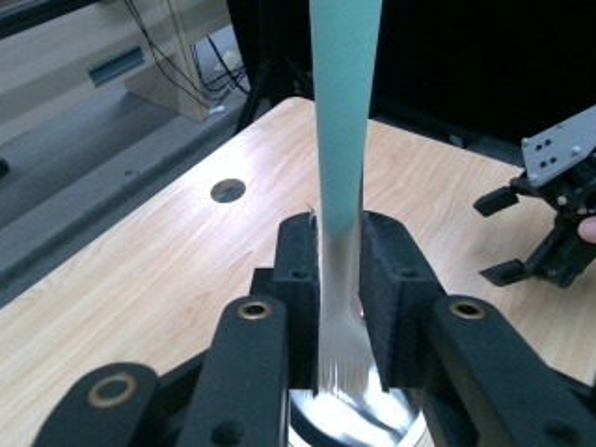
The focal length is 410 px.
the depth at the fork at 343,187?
The camera sees the fork at 343,187 at a depth of 9 cm.

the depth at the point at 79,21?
The camera sees the point at 79,21 at a depth of 126 cm.

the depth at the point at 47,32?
The camera sees the point at 47,32 at a depth of 120 cm.

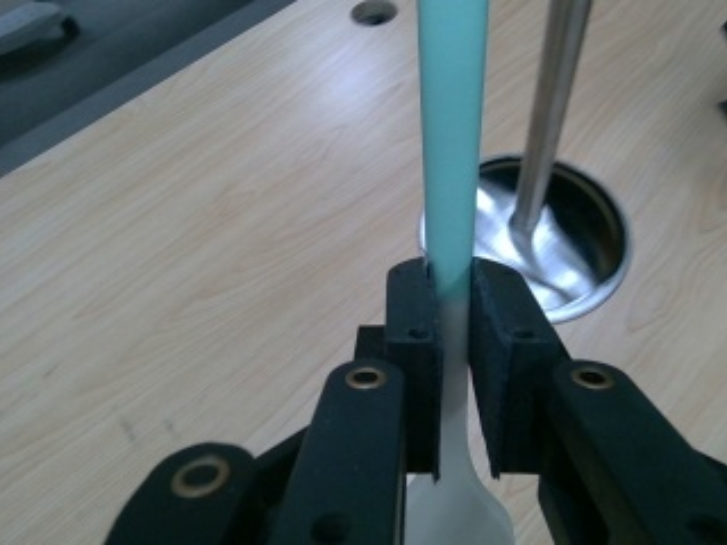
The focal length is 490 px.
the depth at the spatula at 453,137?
The camera sees the spatula at 453,137 at a depth of 8 cm.

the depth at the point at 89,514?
The camera sees the point at 89,514 at a depth of 29 cm.

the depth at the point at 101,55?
The camera sees the point at 101,55 at a depth of 160 cm.

